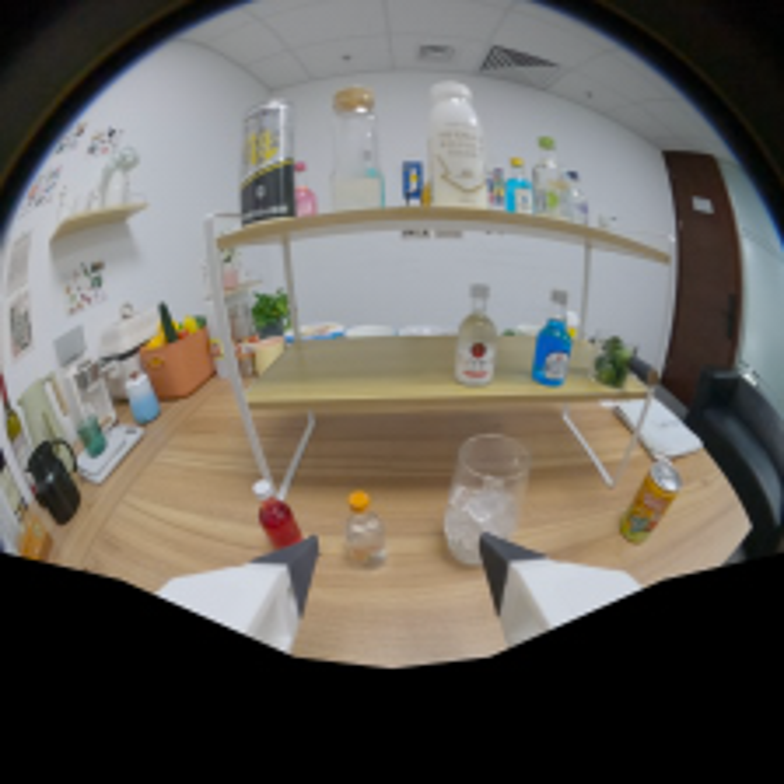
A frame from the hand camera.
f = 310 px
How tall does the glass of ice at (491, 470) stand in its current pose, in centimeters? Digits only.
13.4
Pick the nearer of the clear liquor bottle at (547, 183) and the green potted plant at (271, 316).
clear liquor bottle
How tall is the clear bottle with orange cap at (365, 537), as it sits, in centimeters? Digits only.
9.8
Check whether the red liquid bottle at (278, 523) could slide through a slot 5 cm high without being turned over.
no
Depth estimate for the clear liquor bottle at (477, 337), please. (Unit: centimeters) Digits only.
27.3
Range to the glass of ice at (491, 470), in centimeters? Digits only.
28.5
